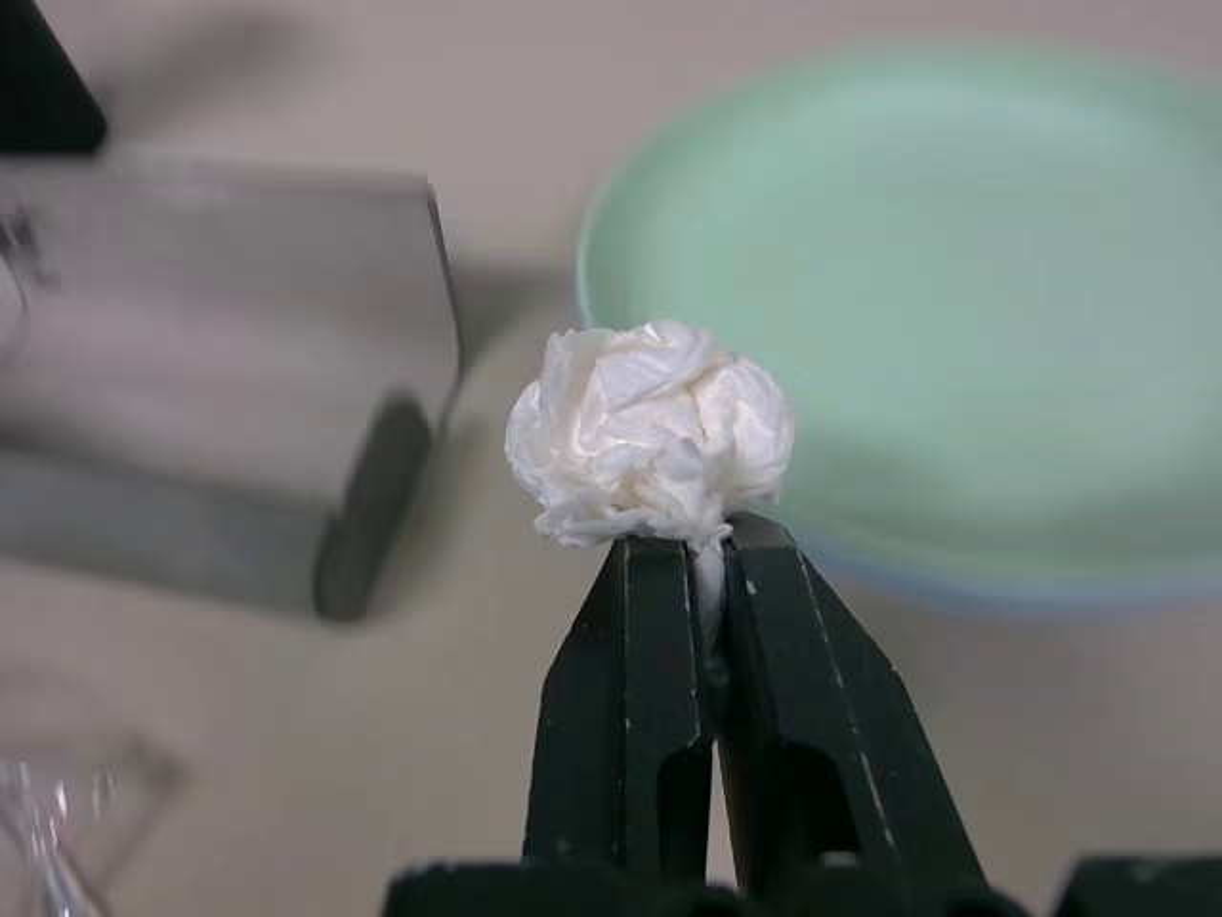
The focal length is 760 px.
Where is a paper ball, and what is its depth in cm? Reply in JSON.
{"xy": [648, 434], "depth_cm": 8.4}
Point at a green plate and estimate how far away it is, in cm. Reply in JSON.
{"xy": [953, 287], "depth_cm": 19.5}
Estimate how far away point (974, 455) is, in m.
0.162
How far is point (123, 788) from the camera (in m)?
0.153
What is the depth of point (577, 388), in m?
0.092
